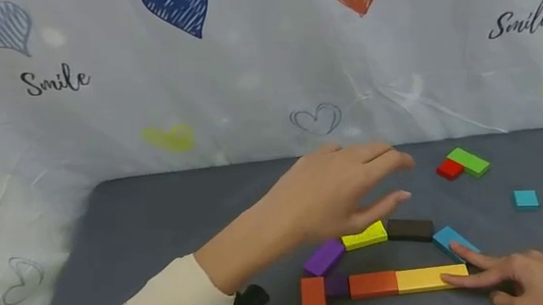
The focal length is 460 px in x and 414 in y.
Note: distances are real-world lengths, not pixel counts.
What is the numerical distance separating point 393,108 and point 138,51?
0.36m

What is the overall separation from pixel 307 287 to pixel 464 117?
38.6cm

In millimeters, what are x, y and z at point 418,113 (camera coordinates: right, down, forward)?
(227, -68, 697)

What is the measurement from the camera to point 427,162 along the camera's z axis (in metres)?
0.71

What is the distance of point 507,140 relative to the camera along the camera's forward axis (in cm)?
72.3

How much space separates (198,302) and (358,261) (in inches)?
10.77

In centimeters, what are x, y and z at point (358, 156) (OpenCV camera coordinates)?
(8.4, 0.4, 44.1)

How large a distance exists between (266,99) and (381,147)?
263 millimetres

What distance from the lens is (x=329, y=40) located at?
23.40 inches

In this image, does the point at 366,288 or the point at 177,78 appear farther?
the point at 177,78

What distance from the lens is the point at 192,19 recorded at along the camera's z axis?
566mm

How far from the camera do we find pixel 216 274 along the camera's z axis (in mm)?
398

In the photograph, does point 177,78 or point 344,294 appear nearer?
point 344,294

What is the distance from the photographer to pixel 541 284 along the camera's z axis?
17.28 inches

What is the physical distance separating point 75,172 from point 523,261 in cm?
65.0

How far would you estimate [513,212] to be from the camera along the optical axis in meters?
0.59

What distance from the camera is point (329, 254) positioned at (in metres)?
0.61

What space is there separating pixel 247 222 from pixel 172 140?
0.36m

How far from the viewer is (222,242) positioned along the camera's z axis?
409 millimetres

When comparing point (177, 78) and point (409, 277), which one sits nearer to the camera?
point (409, 277)

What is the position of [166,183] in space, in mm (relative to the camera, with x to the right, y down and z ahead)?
(-186, 63, 876)
